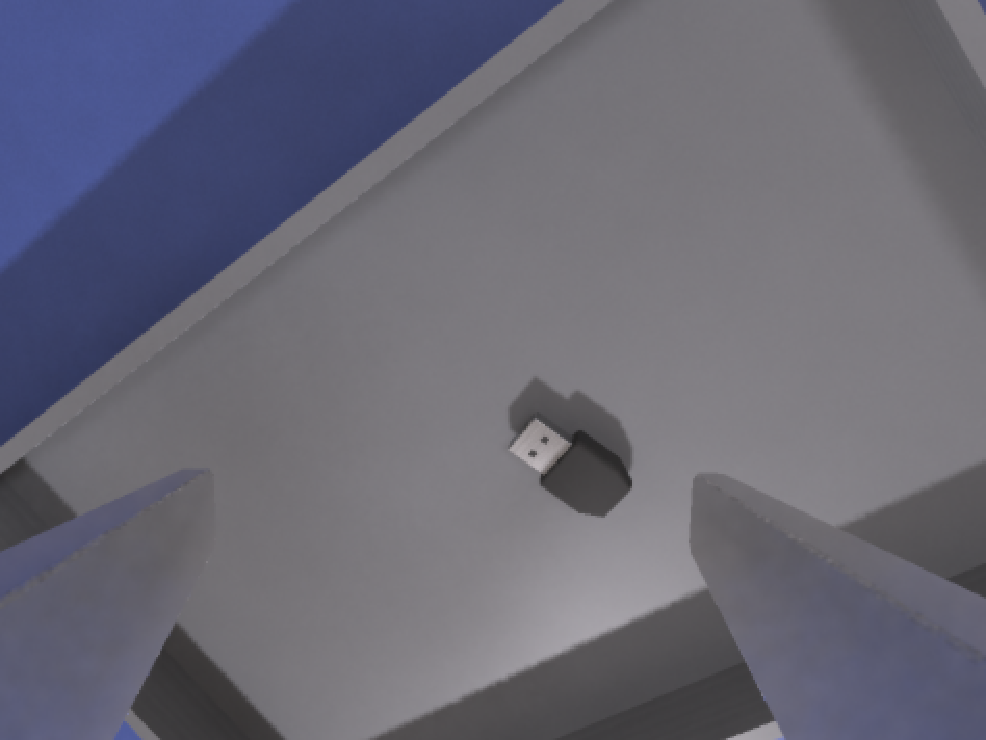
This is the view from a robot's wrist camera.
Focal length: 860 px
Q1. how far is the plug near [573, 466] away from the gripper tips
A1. About 8.4cm

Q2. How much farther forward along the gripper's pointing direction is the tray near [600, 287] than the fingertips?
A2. About 7.4cm

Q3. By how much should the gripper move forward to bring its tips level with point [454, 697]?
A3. About 11.0cm

